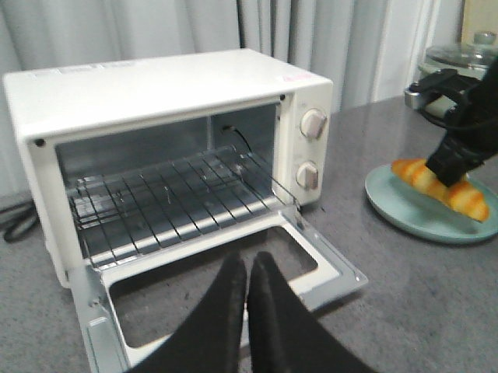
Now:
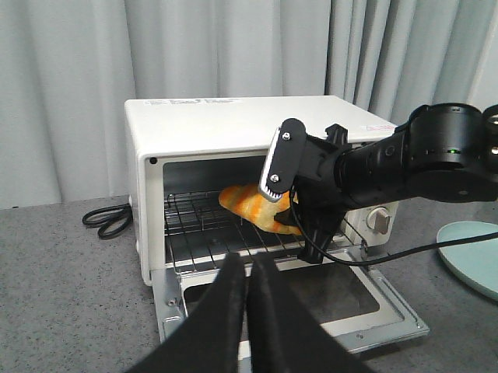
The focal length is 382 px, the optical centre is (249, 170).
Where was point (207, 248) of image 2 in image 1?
[129, 236]
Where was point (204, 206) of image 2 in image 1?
[121, 189]
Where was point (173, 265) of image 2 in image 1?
[89, 261]
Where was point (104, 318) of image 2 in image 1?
[21, 333]
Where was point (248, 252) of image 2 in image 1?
[176, 233]
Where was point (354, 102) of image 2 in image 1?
[274, 58]
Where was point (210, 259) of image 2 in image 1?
[133, 247]
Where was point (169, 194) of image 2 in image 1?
[78, 181]
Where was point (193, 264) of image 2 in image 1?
[113, 257]
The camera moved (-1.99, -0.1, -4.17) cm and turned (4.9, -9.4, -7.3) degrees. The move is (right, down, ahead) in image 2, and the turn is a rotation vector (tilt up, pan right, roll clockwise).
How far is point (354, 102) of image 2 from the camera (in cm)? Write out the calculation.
Same point in image 1: (274, 58)
Lens distortion: small
Corrected for the turn = (274, 58) rotated by (-4.9, 9.4, 7.3) degrees = (349, 98)
Parallax in x = 349 − 354 = -5 px, too small to triangulate
Estimated depth ≈ 81.9 cm
